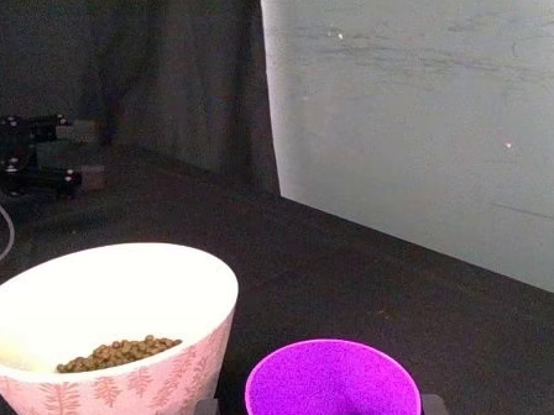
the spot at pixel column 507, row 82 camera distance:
66.0 cm.
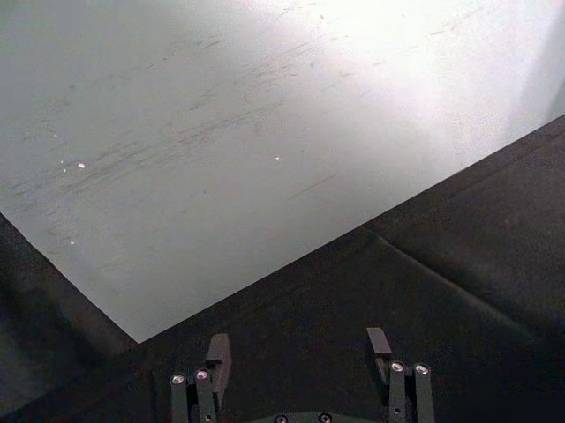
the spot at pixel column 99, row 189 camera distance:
60.1 cm.
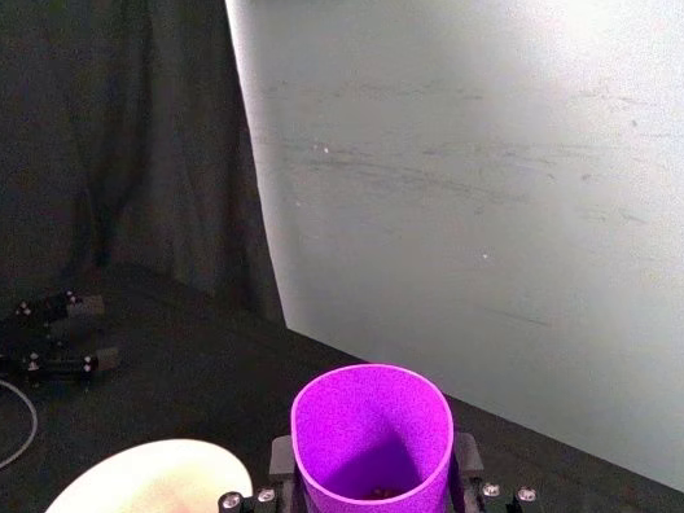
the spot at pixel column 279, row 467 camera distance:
14.4 cm.
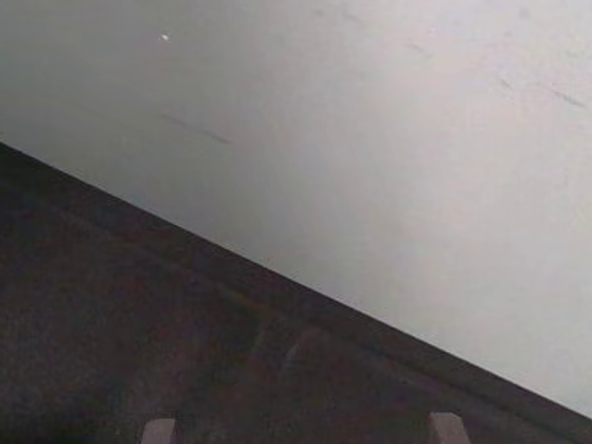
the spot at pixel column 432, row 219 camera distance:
69.8 cm.
